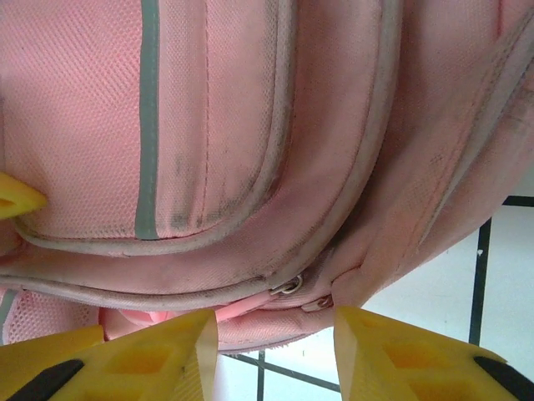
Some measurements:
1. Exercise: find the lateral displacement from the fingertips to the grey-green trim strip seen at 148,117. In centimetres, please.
4.3 centimetres to the left
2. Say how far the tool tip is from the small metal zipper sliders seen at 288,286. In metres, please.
0.024 metres
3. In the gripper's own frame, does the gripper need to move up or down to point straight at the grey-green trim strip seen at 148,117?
up
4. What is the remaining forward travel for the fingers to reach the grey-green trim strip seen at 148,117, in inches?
1.9 inches
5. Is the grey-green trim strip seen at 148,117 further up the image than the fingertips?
yes
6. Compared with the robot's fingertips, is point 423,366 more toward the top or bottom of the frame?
bottom
